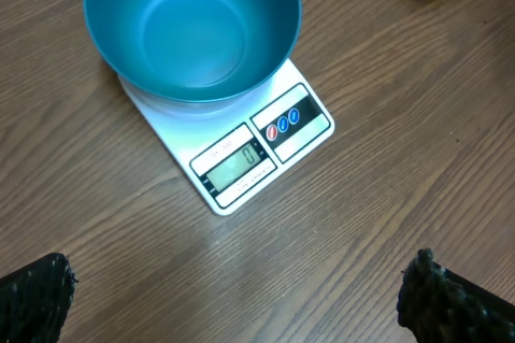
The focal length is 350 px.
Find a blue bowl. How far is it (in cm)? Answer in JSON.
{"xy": [192, 15], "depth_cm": 32.8}
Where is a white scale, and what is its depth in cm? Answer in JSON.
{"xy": [235, 140], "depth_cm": 33.3}
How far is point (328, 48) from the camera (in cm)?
39.0
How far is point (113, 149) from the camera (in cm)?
33.5
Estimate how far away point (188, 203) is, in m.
0.335
